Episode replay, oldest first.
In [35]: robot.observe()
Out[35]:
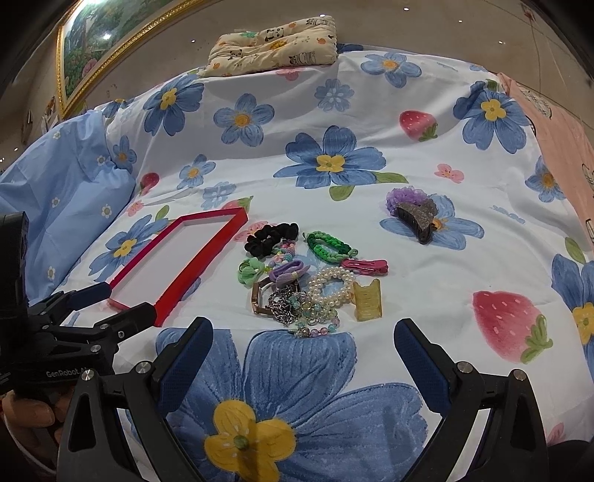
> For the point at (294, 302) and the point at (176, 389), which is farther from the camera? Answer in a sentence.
That would be the point at (294, 302).
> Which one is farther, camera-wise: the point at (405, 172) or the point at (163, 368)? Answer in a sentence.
The point at (405, 172) is the farther one.
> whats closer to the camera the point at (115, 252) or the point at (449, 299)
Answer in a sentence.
The point at (449, 299) is nearer the lens.
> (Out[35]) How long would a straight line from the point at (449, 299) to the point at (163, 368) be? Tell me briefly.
Roughly 259 millimetres in a straight line.
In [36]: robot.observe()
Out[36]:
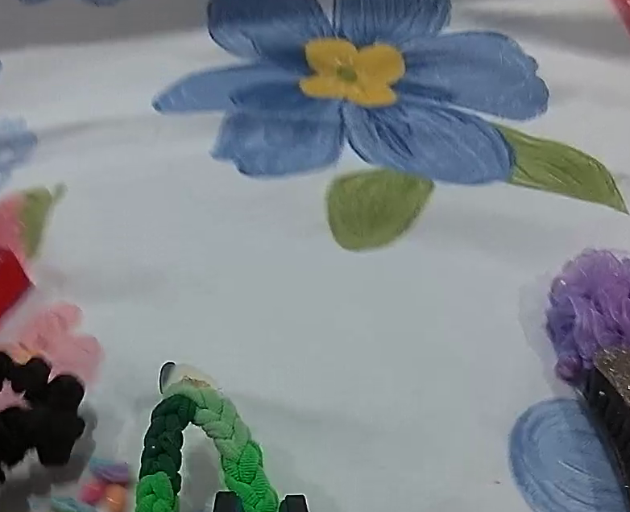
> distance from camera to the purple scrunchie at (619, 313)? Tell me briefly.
Looks like 176 millimetres.
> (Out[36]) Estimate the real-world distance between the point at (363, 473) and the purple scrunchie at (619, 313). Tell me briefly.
Best guess: 123 millimetres.
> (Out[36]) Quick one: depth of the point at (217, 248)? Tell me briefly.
About 245 millimetres from the camera.
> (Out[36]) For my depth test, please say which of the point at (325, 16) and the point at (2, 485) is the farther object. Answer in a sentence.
The point at (325, 16) is the more distant one.
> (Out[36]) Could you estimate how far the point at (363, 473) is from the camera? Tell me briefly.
157 millimetres from the camera.
